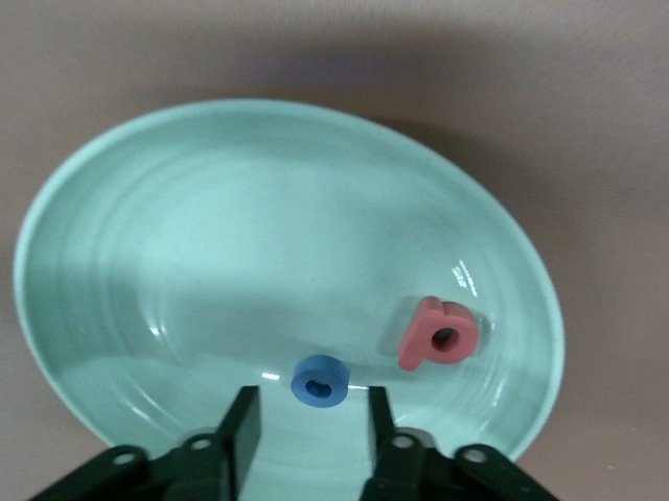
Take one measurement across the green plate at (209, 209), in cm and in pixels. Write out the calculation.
Actual size ≈ 18.4 cm
Opposite edges: (16, 300), (557, 300)
Size in pixels = 557 - 16 = 541 px
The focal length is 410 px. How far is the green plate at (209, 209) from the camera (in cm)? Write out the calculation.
Distance from the camera = focal length * actual size / size in pixels = 410 * 18.4 / 541 = 13.9 cm
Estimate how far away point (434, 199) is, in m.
0.13
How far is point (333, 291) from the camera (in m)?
0.16
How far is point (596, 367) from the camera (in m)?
0.17
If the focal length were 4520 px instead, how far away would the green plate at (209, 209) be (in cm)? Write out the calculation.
Distance from the camera = focal length * actual size / size in pixels = 4520 * 18.4 / 541 = 153.7 cm
